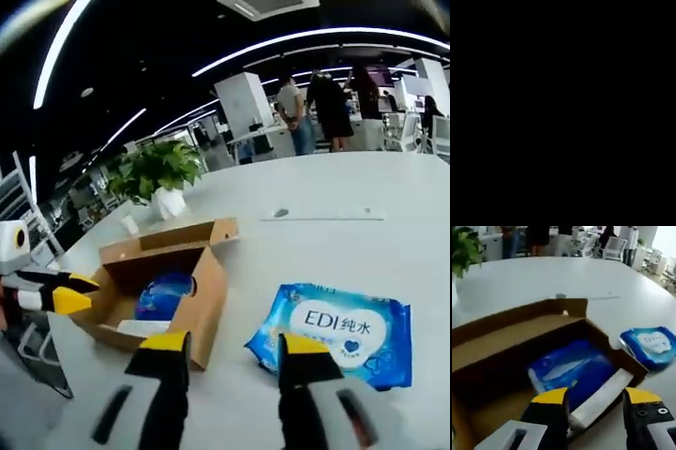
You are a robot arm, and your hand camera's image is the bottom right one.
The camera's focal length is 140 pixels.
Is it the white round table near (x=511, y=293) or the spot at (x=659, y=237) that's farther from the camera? Probably the spot at (x=659, y=237).
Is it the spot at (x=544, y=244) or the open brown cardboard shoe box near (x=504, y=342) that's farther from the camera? Probably the spot at (x=544, y=244).
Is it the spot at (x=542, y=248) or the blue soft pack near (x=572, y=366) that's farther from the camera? Probably the spot at (x=542, y=248).
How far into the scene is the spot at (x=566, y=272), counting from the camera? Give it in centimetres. About 67.8 cm from the camera.
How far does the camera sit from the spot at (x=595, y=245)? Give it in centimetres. Its depth is about 263.8 cm.
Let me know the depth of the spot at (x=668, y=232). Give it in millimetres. 3154 mm or so.
